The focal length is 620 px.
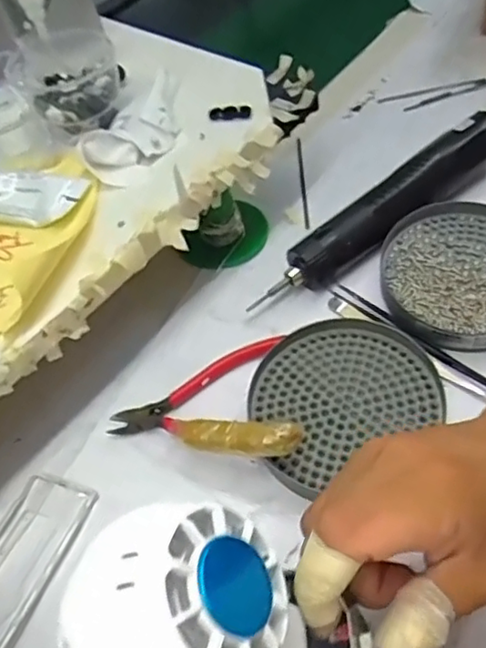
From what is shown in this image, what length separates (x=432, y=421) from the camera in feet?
1.16

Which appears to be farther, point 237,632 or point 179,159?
point 179,159

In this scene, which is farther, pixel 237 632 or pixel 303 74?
pixel 303 74

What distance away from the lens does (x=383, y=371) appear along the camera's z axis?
0.37 metres

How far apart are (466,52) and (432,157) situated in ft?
0.70

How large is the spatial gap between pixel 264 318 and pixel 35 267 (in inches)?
6.06

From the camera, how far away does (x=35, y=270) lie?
0.32 m

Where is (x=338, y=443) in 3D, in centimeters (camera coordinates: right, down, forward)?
(5.5, 6.9, 35.2)

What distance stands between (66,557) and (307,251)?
231 mm

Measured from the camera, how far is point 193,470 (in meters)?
0.37

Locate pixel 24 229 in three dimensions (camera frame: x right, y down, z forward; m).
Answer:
(-0.123, -0.054, 0.374)

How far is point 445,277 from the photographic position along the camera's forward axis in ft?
1.34

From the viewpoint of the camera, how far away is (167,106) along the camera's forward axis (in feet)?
1.34

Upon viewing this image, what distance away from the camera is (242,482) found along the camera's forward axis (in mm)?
356

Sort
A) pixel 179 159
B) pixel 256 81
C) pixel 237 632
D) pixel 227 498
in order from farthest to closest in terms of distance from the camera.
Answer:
pixel 256 81 > pixel 179 159 > pixel 227 498 > pixel 237 632

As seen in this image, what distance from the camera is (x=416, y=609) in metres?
0.21

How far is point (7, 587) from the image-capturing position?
338 mm

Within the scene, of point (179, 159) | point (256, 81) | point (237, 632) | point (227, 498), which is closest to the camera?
point (237, 632)

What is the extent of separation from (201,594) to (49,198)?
27.6 centimetres

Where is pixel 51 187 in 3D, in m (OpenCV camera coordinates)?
(-0.110, -0.079, 0.379)

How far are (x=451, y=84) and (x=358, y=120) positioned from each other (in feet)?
0.34

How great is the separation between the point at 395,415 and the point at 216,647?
0.22 metres

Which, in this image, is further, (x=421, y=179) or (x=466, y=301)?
(x=421, y=179)
